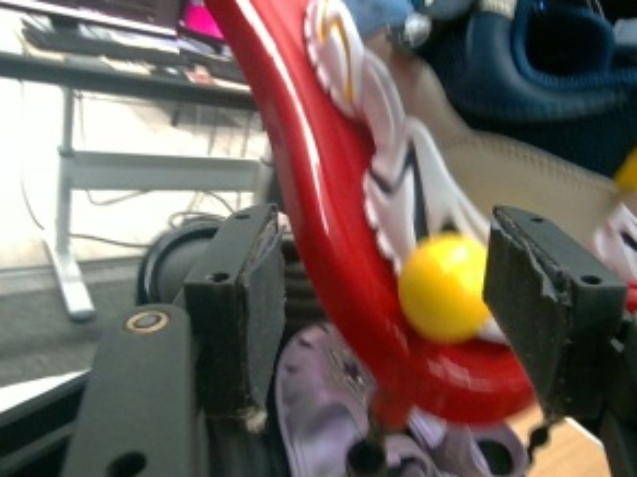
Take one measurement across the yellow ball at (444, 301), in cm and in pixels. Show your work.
Physical size ~ 3.3 cm
Edges: (440, 235), (447, 342)
Apparent size = sqrt((447 - 440)**2 + (342 - 235)**2) = 107 px
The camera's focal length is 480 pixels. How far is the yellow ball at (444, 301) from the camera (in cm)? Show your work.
Distance = focal length * physical size / apparent size = 480 * 3.3 / 107 = 14.8 cm
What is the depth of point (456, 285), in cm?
14.0
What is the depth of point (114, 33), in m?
1.460
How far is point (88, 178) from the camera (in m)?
1.580
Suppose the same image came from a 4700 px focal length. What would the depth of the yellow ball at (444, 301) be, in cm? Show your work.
Distance = focal length * physical size / apparent size = 4700 * 3.3 / 107 = 145.0 cm
